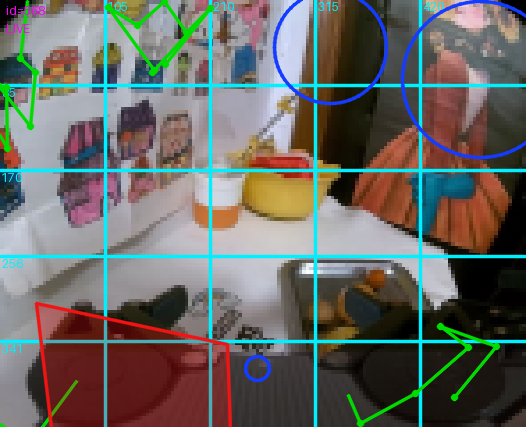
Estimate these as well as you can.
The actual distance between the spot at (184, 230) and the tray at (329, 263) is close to 23.2 cm.
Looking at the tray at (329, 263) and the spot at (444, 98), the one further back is the spot at (444, 98).
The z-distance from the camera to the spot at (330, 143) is 65.6 cm.
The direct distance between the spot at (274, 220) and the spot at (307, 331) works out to 25.2 cm.
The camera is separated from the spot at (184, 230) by 38.4 cm.
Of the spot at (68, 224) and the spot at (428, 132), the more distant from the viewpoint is the spot at (428, 132).
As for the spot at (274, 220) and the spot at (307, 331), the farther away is the spot at (274, 220).
